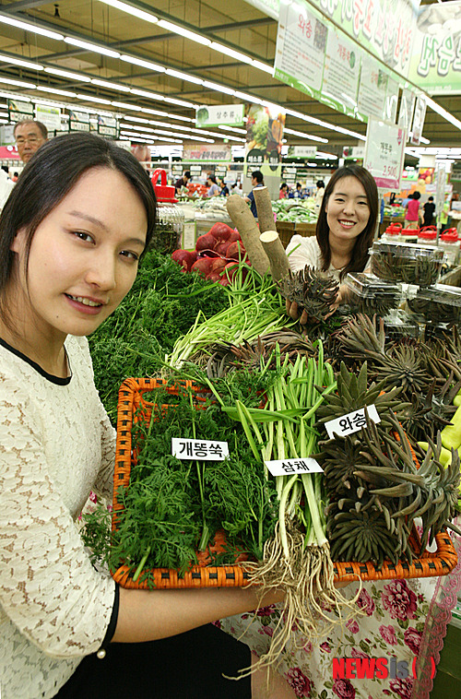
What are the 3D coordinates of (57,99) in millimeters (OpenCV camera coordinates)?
(-7338, -10626, 20328)

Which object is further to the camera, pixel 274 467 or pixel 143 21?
pixel 143 21

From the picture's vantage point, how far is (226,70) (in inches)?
608

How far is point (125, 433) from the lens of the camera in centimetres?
111

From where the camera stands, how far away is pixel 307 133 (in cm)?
2522

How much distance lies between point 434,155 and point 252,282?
13.1 m

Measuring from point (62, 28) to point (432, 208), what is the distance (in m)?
9.59

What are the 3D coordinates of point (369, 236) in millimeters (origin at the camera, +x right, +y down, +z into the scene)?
(810, -660, 2797)

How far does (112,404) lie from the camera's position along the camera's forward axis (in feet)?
5.23

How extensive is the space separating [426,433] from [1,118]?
84.6ft

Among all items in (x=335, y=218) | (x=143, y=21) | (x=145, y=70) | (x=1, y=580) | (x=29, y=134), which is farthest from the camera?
(x=145, y=70)

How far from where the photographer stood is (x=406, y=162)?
87.3 feet

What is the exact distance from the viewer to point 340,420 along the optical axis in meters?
1.07

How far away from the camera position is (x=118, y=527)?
919 mm

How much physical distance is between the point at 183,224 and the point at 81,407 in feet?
6.21

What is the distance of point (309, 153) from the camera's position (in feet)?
53.2

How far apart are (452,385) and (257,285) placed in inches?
39.9

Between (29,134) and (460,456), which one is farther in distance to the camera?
(29,134)

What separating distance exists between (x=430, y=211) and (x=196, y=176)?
699 centimetres

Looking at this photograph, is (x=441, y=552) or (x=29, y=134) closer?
(x=441, y=552)

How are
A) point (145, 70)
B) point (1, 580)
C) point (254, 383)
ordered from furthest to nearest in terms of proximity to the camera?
point (145, 70)
point (254, 383)
point (1, 580)

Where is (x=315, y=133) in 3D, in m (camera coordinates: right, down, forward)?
(4.49, -11.39, 25.23)

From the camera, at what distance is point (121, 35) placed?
12289 millimetres
